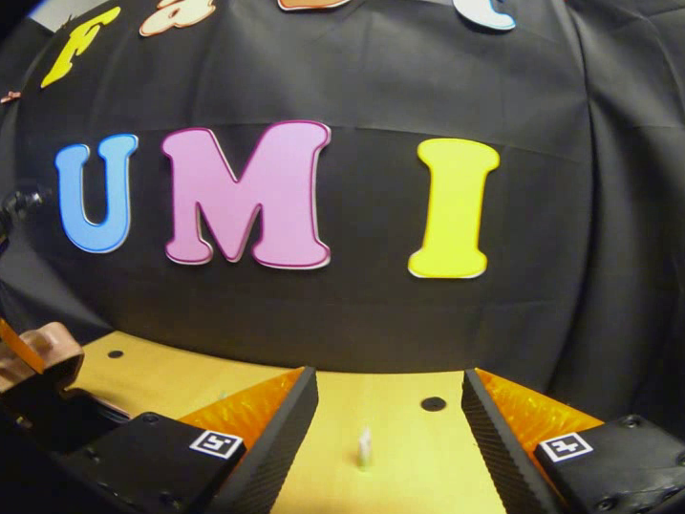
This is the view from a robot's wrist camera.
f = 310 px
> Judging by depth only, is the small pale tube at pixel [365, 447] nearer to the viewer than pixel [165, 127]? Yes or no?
yes
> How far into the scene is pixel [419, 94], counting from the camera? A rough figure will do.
Roughly 51cm.
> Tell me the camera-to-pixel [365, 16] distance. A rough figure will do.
Somewhere near 47cm.
